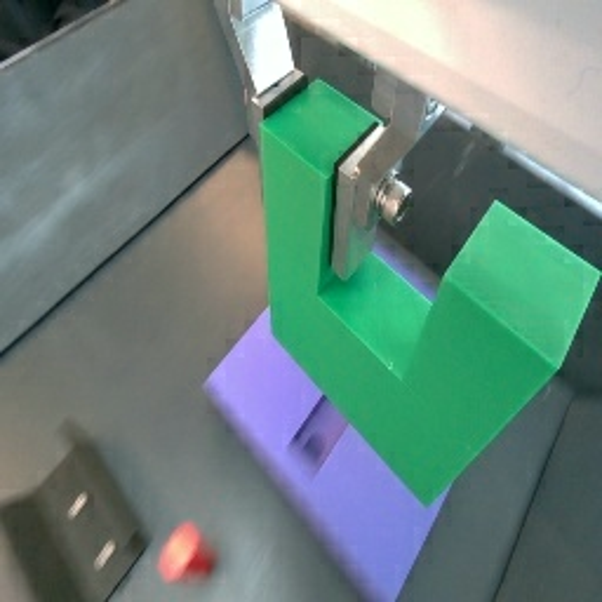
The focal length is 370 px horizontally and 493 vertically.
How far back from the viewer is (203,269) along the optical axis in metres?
0.505

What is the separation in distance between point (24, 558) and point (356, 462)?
1.022 feet

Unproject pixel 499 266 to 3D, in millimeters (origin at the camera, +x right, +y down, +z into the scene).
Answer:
(54, -7, 95)

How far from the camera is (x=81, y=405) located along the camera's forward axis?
42.5 centimetres

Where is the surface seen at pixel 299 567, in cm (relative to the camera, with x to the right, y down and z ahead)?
(0.5, 19.7, 35.7)

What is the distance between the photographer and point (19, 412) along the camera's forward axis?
421mm

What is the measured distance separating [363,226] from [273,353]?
0.933ft

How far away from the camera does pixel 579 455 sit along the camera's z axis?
0.376m

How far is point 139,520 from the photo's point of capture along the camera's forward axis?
374mm

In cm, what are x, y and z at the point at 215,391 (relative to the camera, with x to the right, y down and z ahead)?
(-8.1, 7.0, 37.6)

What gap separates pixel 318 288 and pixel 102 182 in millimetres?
466

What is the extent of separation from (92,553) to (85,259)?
27.9 centimetres

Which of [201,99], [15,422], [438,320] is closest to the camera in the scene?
[438,320]

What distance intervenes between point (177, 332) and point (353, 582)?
0.957ft

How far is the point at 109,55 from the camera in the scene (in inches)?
19.88

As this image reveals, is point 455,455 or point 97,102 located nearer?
point 455,455

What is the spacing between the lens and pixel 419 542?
12.47 inches

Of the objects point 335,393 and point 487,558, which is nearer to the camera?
point 335,393

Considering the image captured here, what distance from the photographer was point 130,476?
39.2 cm

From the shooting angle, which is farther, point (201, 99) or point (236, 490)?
point (201, 99)

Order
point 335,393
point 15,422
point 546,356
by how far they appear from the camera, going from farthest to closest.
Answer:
point 15,422 → point 335,393 → point 546,356

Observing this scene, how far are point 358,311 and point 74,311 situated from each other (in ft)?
1.499

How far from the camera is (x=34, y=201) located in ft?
1.517
